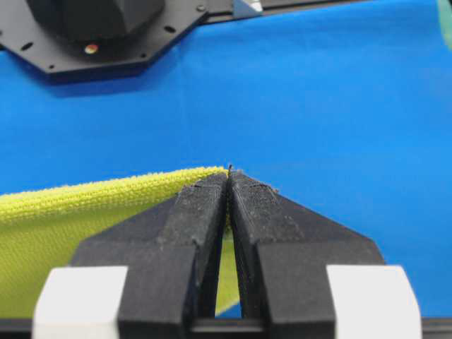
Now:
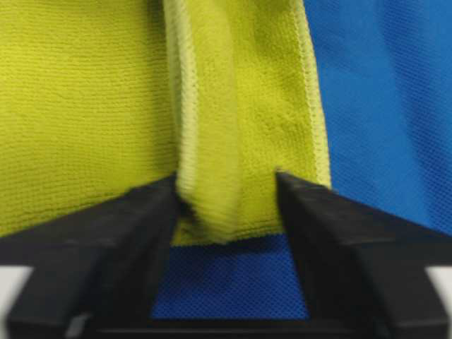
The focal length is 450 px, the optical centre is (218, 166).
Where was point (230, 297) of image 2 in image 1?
out of view
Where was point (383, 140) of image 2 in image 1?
out of view
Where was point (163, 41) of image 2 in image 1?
out of view
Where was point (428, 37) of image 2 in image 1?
out of view
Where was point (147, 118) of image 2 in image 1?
out of view
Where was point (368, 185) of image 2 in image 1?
out of view
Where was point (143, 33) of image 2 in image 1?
out of view
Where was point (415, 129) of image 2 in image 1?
out of view
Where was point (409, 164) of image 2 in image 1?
out of view
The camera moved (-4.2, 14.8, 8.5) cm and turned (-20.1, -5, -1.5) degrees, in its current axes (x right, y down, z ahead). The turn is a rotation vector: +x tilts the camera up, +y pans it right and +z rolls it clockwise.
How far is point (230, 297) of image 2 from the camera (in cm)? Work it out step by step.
Match in image 1: out of view, so can't triangulate
Estimated depth ≈ 17.0 cm
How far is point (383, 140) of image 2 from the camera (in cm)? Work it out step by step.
Match in image 1: out of view, so can't triangulate
Estimated depth ≈ 18.1 cm
